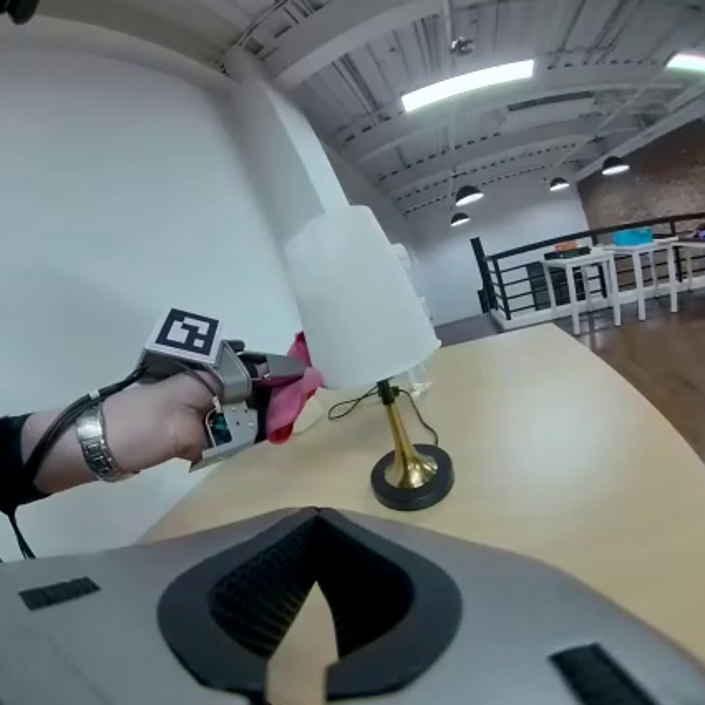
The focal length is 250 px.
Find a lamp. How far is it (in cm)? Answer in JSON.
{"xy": [367, 329], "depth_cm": 23.7}
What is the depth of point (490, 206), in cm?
396.9
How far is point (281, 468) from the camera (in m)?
0.569
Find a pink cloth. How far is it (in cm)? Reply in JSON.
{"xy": [286, 400], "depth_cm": 28.1}
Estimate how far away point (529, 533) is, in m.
0.208
